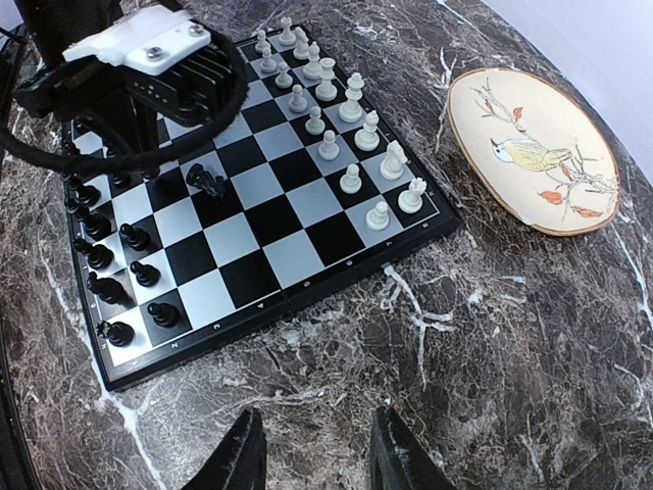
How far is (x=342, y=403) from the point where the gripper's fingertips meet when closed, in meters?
0.13

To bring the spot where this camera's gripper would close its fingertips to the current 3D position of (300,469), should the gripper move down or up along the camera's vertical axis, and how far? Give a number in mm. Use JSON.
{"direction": "down", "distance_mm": 93}

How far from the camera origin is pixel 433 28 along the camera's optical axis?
1.217 feet

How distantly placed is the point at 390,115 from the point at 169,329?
25.8 centimetres

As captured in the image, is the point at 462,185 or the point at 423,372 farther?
the point at 462,185

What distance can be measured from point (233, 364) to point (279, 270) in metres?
0.07

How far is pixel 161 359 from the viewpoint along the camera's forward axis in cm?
20.4

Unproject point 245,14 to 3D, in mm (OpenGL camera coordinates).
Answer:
(-91, 293, -373)

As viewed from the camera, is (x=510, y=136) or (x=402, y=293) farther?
(x=510, y=136)

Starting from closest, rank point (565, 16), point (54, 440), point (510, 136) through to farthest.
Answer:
point (54, 440) → point (510, 136) → point (565, 16)

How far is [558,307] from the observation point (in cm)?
23.8

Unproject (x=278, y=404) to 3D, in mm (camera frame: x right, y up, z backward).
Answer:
(-25, -104, -212)

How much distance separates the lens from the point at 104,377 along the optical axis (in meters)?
0.20

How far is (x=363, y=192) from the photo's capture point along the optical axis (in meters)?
0.25

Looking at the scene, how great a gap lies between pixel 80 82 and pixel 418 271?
249 mm

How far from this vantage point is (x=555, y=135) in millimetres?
295

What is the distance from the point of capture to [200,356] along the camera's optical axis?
21.8 cm

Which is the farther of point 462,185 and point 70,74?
point 462,185

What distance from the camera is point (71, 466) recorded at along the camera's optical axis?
0.598ft

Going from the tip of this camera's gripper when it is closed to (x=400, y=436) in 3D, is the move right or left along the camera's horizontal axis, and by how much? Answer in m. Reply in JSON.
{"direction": "right", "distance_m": 0.020}

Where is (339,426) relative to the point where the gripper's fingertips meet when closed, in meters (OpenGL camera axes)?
(0.014, -0.065, -0.114)

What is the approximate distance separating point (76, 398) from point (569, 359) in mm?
387

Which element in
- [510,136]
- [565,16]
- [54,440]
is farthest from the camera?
[565,16]

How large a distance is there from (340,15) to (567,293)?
0.40 m

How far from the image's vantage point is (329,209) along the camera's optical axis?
0.25 m

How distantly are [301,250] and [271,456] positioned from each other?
140mm

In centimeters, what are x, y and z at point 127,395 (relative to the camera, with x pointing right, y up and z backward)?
(-13.5, -10.6, -20.8)
